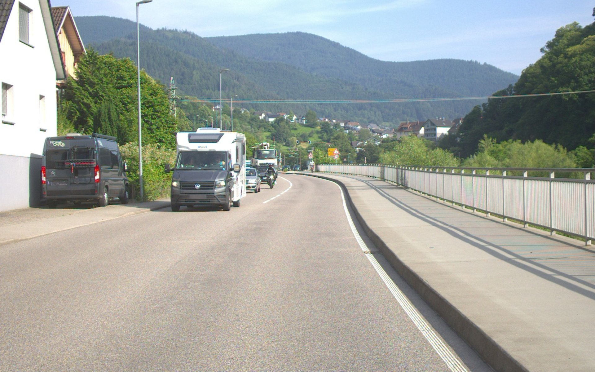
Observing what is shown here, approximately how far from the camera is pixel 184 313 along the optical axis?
436 inches

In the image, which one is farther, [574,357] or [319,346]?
[319,346]

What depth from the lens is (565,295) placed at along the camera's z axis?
11016 mm

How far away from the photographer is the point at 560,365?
736 centimetres

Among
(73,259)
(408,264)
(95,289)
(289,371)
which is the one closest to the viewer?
(289,371)

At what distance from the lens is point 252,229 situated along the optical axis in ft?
83.6

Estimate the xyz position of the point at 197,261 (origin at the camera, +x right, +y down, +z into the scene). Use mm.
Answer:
(-1573, 1269, 17118)

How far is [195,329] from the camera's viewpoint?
1008cm

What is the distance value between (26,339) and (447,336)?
3.80 meters

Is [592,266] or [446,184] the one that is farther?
[446,184]

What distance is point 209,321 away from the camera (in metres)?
10.6

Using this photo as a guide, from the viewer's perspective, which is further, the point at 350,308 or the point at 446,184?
the point at 446,184

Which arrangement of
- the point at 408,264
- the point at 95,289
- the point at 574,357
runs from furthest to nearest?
the point at 408,264
the point at 95,289
the point at 574,357

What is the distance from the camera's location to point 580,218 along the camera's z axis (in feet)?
57.6

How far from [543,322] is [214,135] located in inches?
1191

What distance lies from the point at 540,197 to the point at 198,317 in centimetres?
1140

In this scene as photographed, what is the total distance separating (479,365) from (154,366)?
100 inches

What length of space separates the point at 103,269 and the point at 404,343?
7.30m

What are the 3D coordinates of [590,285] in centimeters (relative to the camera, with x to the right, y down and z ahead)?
(325, 114, 1171)

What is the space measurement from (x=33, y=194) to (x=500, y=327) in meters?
28.5

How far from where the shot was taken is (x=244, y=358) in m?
8.57

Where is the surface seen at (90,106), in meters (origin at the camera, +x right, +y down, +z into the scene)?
(-12.62, -4.65, 65.49)

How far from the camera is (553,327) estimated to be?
8.99m
